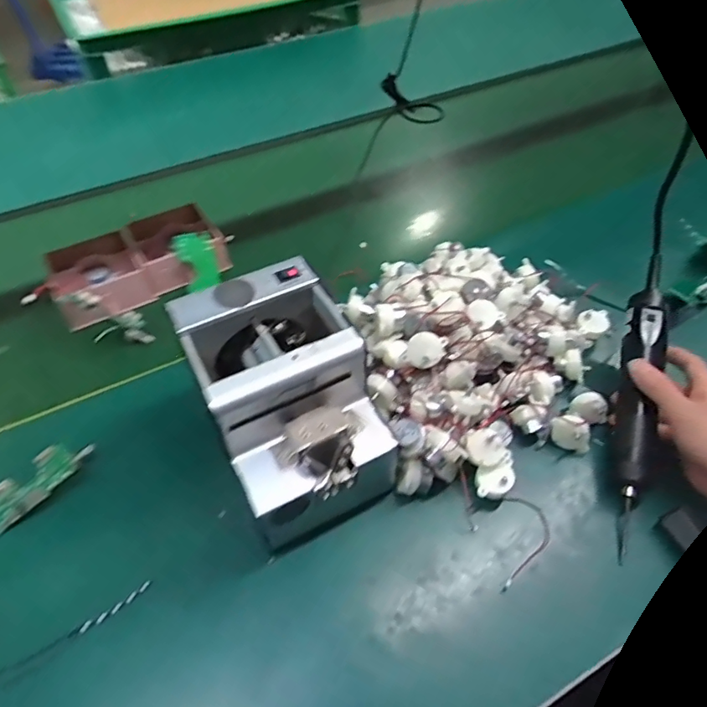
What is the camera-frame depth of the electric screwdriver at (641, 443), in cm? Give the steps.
Opposite edges: (650, 291), (620, 564)
Actual span across the view ≈ 25.6 cm
Span in pixels = sqrt((650 - 620)^2 + (564 - 291)^2) = 275 px
Focal length ≈ 530 px
Distance from the camera = focal length * actual span / span in pixels = 530 * 25.6 / 275 = 49.3 cm
